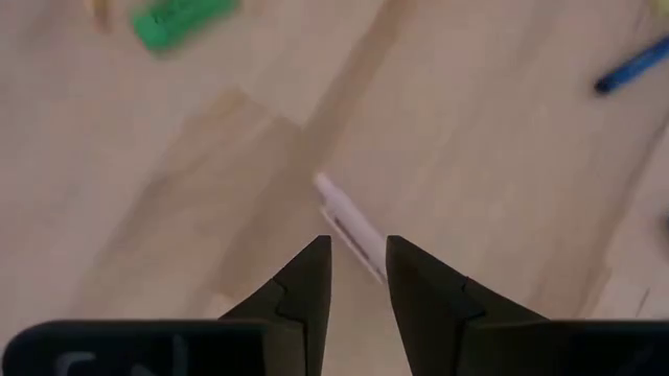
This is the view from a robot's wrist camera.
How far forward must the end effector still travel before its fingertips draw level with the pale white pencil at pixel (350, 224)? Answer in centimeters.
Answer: 3.4
